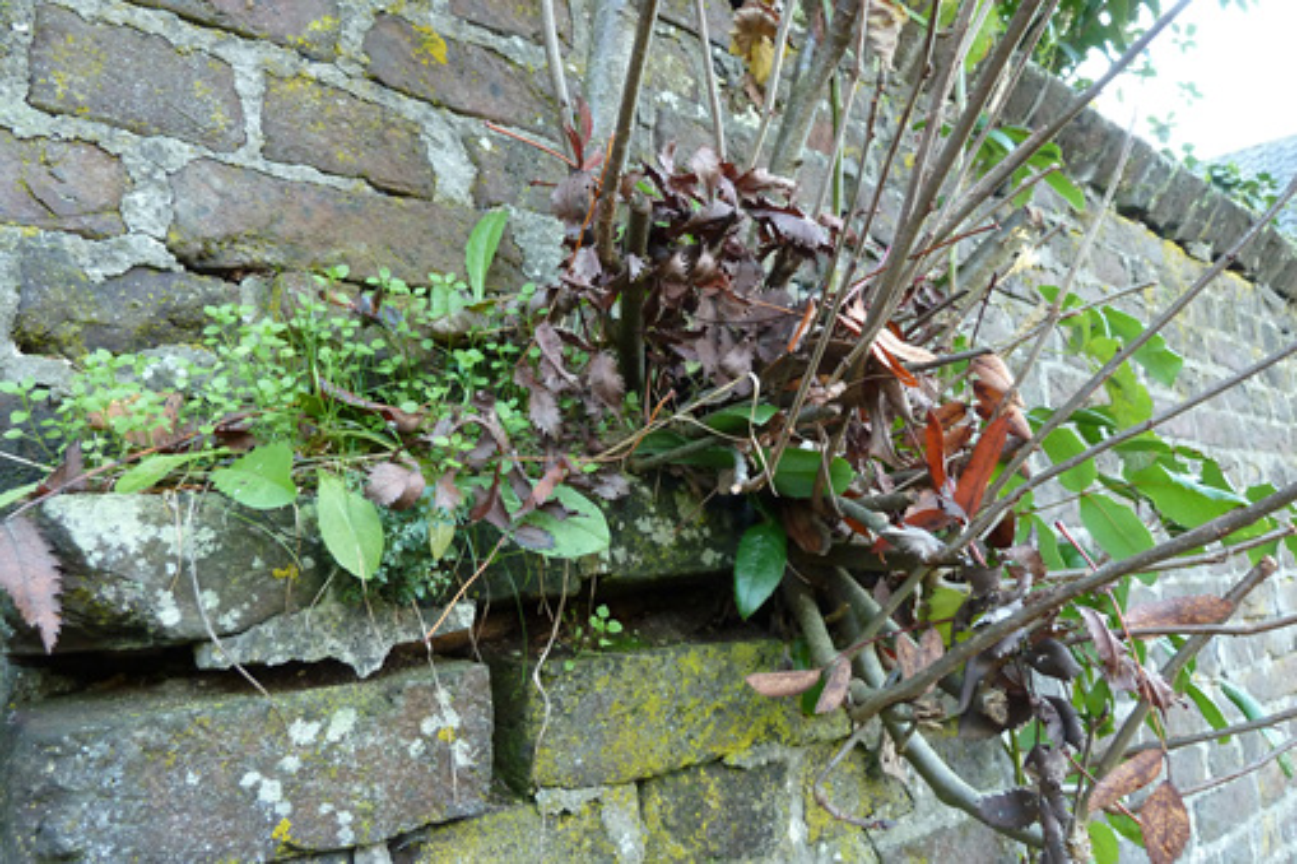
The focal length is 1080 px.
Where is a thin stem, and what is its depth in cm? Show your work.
Location: (1175, 669)
Endpoints: (1081, 806), (1270, 556)
Size in pixels = sqrt((1270 - 1081)^2 + (806 - 556)^2) = 313 px
Real size: about 19.8 cm
Depth = focal length * real size / size in pixels = 1080 * 19.8 / 313 = 68.3 cm
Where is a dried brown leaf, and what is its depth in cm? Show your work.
Location: (1181, 612)
Endpoints: (1127, 618), (1232, 605)
Size in pixels = sqrt((1232 - 1127)^2 + (618 - 605)^2) = 106 px
Real size: about 6.0 cm
Depth = focal length * real size / size in pixels = 1080 * 6.0 / 106 = 61.1 cm
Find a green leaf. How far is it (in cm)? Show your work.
Location: (350, 526)
Endpoints: (324, 472), (370, 574)
Size in pixels = sqrt((370 - 324)^2 + (574 - 472)^2) = 112 px
Real size: about 5.8 cm
Depth = focal length * real size / size in pixels = 1080 * 5.8 / 112 = 55.9 cm
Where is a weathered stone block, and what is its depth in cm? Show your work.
Location: (640, 714)
Endpoints: (498, 727), (844, 714)
Size in pixels = sqrt((844 - 498)^2 + (727 - 714)^2) = 346 px
Real size: about 21.8 cm
Depth = focal length * real size / size in pixels = 1080 * 21.8 / 346 = 68.0 cm
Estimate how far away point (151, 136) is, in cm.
69.0
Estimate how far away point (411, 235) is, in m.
0.784
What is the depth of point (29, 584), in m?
0.506
